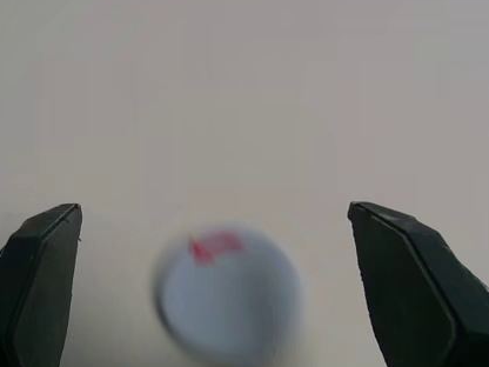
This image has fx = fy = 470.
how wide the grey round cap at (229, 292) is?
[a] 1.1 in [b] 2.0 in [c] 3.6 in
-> b
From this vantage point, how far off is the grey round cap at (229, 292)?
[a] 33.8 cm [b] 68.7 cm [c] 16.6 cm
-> c
